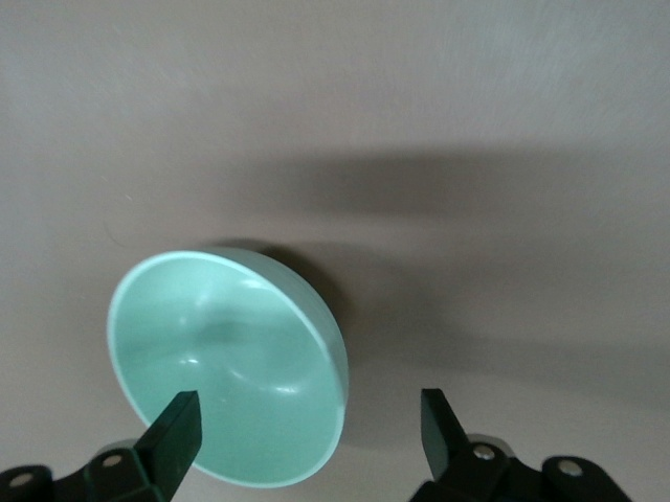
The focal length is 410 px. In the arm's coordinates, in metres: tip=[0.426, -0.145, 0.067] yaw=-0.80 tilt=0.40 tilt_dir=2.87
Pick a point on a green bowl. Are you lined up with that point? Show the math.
Green bowl: pixel (222, 323)
Spot straight below the gripper: (339, 355)
Offset right in the image ≈ -0.085 m
Offset up in the image ≈ -0.010 m (measured in the arm's xy plane; from this camera angle, the point appears above the landing spot)
Image right, in the arm's axes = (cos(yaw), sin(yaw)) = (cos(-0.80), sin(-0.80)) = (0.697, -0.717)
Image up, in the arm's axes = (-sin(yaw), cos(yaw)) = (0.717, 0.697)
Move = offset right · image right + offset up · image up = -0.085 · (0.697, -0.717) + (-0.010) · (0.717, 0.697) = (-0.066, 0.054) m
Target = tip + move = (0.426, -0.145) + (-0.066, 0.054) = (0.360, -0.091) m
Length of the move = √((-0.066)² + 0.054²) = 0.085 m
Lined up (within 0.02 m)? 0.085 ≥ 0.02, so no
